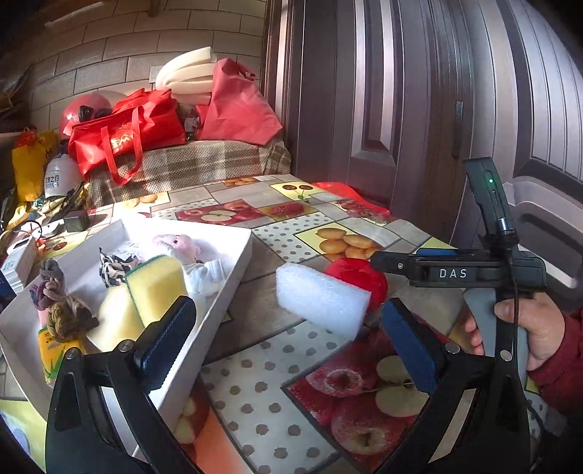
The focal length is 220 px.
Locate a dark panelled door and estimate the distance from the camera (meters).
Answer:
[383, 109], 0.639 meters

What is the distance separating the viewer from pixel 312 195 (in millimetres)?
556

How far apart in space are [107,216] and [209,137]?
440 millimetres

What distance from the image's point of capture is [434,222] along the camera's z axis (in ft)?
1.563

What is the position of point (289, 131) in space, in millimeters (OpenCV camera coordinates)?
(6, -425, 822)

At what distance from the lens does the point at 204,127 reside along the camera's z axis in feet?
2.238

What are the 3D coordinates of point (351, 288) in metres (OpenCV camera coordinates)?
(0.051, 0.040, 0.174)

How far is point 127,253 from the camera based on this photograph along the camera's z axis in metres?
0.280

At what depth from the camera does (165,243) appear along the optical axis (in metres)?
0.241

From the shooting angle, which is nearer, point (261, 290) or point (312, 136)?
point (261, 290)

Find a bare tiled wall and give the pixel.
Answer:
(109, 47)

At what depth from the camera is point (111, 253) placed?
0.274m

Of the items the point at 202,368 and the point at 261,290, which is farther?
the point at 261,290

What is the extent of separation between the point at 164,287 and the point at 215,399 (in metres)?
0.091

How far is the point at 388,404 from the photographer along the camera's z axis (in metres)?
0.125

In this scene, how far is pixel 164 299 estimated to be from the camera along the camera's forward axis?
0.429 feet

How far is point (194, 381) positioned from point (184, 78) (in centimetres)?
84.8

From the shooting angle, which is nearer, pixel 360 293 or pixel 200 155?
pixel 360 293

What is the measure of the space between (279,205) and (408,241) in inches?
10.80
